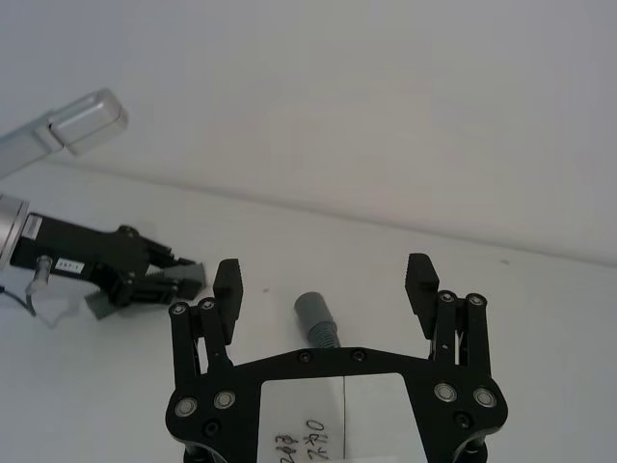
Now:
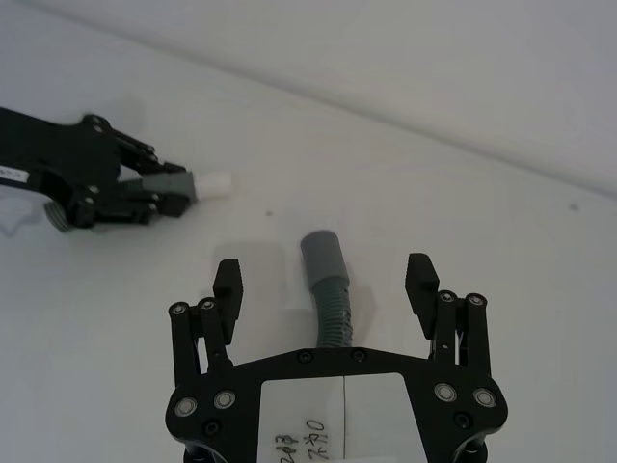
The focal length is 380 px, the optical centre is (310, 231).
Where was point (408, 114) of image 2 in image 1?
[361, 210]
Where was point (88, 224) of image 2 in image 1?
[125, 303]
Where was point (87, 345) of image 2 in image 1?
[126, 403]
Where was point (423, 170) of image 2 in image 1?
[380, 247]
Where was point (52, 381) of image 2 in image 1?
[98, 434]
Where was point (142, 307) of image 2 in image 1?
[170, 368]
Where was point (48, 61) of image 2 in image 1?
[74, 199]
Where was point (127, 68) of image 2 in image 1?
[138, 198]
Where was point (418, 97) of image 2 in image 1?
[367, 196]
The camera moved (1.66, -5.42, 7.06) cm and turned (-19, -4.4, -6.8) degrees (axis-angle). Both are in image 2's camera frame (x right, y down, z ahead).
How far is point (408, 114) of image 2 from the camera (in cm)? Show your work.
Same point in image 1: (361, 210)
Lens distortion: small
Corrected for the turn = (361, 210) rotated by (19, 4.4, 6.8) degrees = (407, 84)
Disparity in y = 84 − 114 = -30 px
Pixels from centre = 84 − 231 = -147 px
Depth = (focal length × move down − pixels from centre × move ahead) ÷ disparity = (380 × (-5.42) − (-147) × 7.06) ÷ (-30) = (-2059.6 − (-1037.82)) ÷ (-30) = -1021.78 ÷ (-30) = 34.1 cm
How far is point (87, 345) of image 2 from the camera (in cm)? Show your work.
Same point in image 1: (126, 403)
Lens distortion: small
Corrected for the turn = (126, 403) rotated by (19, 4.4, 6.8) degrees = (163, 245)
Disparity in y = 245 − 345 = -100 px
Pixels from centre = 245 − 231 = 14 px
Depth = (focal length × move down − pixels from centre × move ahead) ÷ disparity = (380 × (-5.42) − 14 × 7.06) ÷ (-100) = (-2059.6 − 98.84) ÷ (-100) = -2158.44 ÷ (-100) = 21.6 cm
